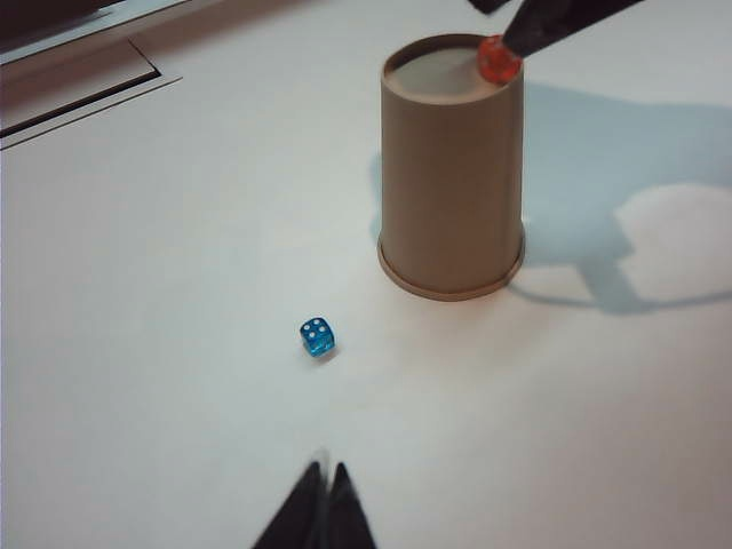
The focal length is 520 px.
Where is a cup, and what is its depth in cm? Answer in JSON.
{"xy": [452, 195], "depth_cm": 20.3}
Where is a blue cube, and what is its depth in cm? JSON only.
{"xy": [318, 336], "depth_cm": 21.9}
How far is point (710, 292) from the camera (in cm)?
22.7
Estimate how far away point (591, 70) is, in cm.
35.9
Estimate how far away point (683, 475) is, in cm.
17.8
